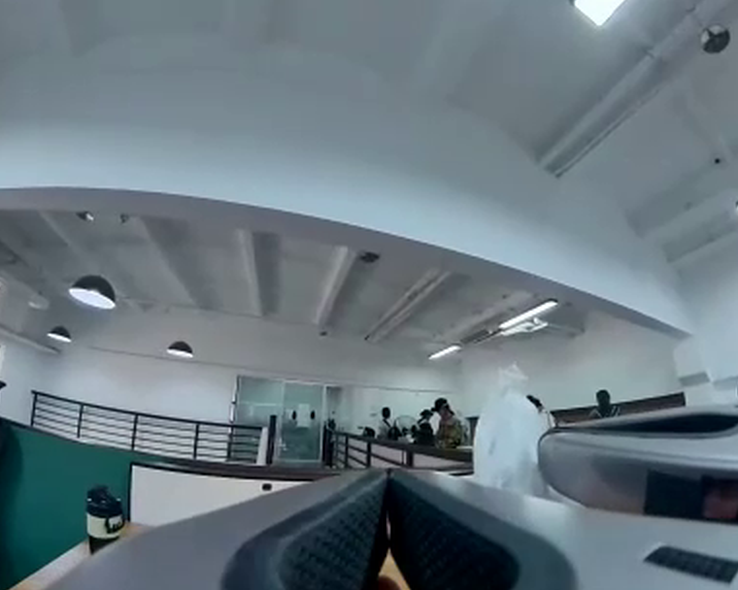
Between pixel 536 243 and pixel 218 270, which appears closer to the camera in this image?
pixel 536 243

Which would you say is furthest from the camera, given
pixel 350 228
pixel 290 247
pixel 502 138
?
pixel 290 247

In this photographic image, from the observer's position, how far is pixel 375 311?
251.98 inches

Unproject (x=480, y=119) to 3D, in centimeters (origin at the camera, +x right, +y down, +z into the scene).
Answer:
(99.7, -163.0, 240.9)

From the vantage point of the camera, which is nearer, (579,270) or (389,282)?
(579,270)

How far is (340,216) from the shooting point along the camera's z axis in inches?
60.80

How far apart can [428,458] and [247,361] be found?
4.969m

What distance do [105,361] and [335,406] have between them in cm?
550.9

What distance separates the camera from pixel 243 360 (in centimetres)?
613.6

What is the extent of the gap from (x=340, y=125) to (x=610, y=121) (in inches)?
88.95

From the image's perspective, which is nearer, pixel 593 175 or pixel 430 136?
pixel 430 136

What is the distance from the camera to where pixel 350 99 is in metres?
1.998

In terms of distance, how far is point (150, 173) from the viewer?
4.347 ft

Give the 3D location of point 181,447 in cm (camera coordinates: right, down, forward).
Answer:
(-424.0, 330.3, 538.2)

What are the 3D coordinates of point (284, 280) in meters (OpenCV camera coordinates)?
(-1.602, -0.292, 5.481)

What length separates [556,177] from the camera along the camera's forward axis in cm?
254.0

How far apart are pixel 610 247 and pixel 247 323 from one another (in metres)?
6.680

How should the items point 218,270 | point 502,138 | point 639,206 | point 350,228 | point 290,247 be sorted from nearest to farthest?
point 350,228 < point 502,138 < point 639,206 < point 290,247 < point 218,270

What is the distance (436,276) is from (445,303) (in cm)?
104.3

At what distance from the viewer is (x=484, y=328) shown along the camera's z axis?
18.407 feet

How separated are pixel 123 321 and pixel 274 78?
6.569m

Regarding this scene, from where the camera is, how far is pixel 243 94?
174.3 cm

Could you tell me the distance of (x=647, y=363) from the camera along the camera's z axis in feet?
11.588
